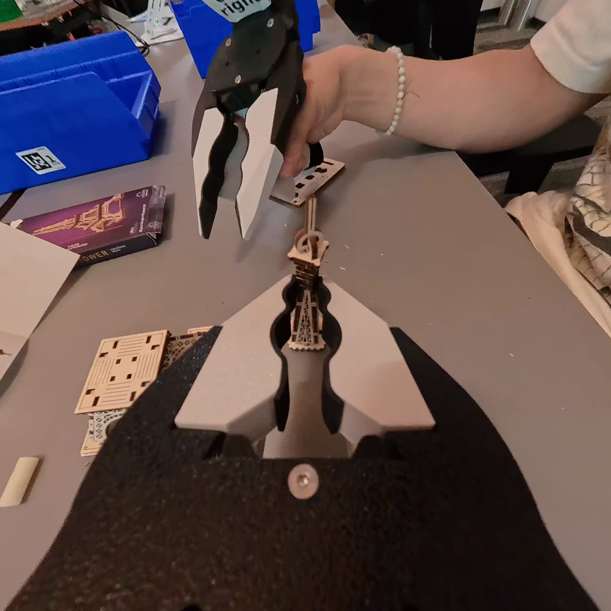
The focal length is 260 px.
Which is farther out, the grey table at <413, 264> or the purple box at <95, 221>?
The purple box.

Depth-wise, the wooden tower spire at <305, 317> or the punched-out wooden sheet at <314, 181>: which comes first?
The wooden tower spire.

Between point <536, 40> and point <162, 144>, which is at greater depth?
Point <162, 144>.

What distance is point <378, 103> from the camera at? I need it in cm.
25.4 cm.

Okay, point <439, 136> versus point <381, 5>: which one's closer to the camera?
Point <439, 136>.

